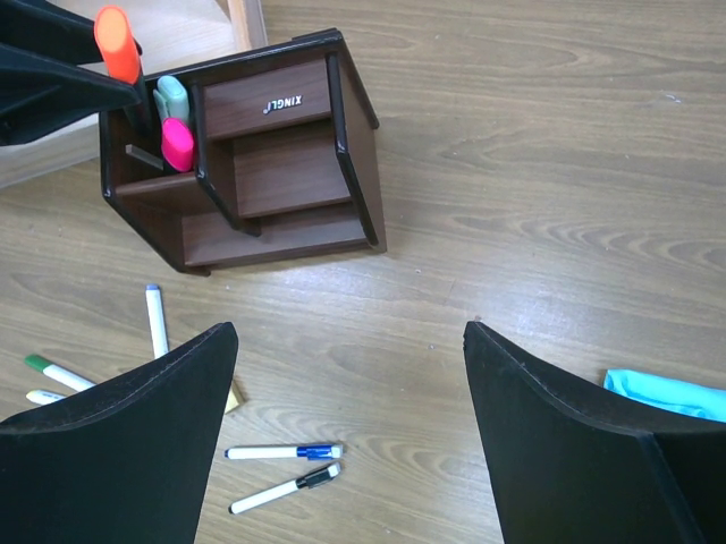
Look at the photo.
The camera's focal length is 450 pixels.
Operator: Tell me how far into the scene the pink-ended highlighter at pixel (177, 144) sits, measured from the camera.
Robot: 11.6 inches.
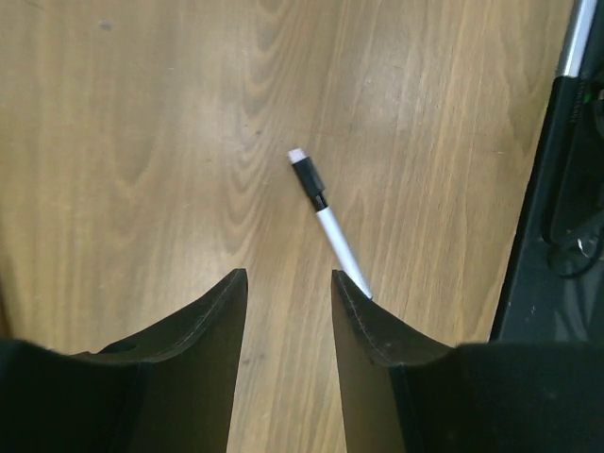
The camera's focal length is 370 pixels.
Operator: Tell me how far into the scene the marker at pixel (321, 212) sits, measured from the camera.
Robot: 9.2 inches.
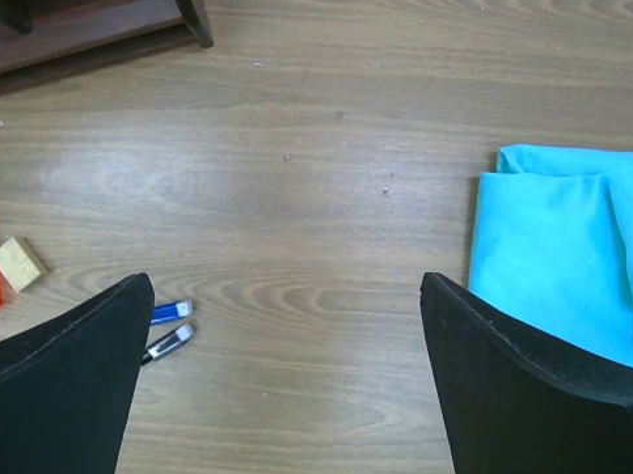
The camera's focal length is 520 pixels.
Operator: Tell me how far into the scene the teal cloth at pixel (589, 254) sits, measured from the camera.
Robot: 12.6 inches.
